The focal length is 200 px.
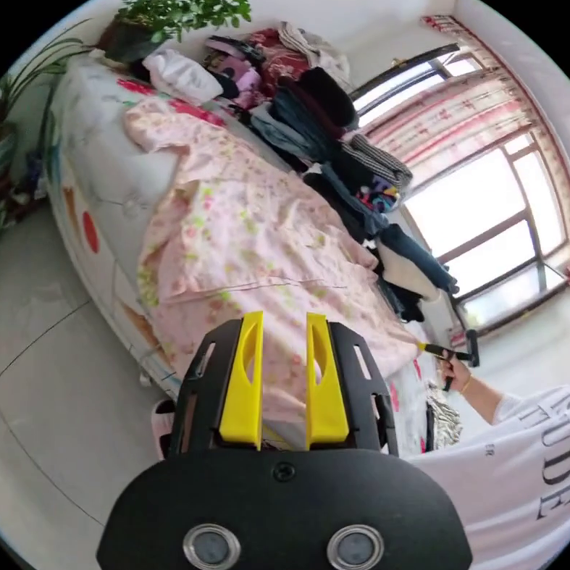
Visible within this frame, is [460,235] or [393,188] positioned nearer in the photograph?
[393,188]

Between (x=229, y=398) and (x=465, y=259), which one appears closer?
(x=229, y=398)

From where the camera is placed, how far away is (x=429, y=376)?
954 millimetres

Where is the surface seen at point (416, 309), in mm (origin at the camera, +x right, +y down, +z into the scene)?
(552, 89, 752)

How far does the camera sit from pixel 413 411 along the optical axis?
48.0 centimetres

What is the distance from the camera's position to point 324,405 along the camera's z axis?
0.212 ft

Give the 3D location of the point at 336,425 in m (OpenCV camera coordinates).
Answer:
(0.018, 0.047, 0.057)

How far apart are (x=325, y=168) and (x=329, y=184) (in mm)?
64

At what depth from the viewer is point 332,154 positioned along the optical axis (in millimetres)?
695

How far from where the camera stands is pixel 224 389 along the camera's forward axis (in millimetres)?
70

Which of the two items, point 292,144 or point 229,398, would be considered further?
point 292,144

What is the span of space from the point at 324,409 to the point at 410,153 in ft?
6.413

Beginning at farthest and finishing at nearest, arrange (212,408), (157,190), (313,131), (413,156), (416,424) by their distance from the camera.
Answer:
(413,156)
(313,131)
(416,424)
(157,190)
(212,408)

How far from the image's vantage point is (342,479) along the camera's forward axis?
1.43 inches

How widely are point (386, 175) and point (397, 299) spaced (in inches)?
19.34

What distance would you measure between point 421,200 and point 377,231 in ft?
4.490

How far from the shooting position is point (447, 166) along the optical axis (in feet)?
3.997

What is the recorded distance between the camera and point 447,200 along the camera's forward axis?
147.9cm

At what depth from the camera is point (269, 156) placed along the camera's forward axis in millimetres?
618

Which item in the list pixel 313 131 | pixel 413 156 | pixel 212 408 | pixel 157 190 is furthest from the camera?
pixel 413 156

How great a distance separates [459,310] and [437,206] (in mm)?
1118

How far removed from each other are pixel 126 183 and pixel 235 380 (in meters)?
0.262

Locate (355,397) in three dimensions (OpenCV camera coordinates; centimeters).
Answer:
(2.7, 4.2, 6.7)
